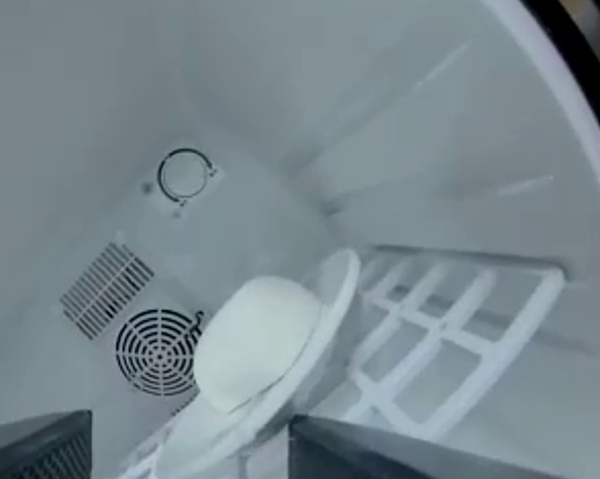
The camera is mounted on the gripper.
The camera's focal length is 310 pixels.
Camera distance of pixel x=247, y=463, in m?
0.120 m

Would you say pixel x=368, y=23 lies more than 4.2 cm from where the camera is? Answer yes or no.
Yes

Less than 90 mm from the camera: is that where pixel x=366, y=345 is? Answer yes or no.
No

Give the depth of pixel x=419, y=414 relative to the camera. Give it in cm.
9.5 cm

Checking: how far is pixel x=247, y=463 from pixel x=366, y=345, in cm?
7.7 cm

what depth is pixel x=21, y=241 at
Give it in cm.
15.1 cm

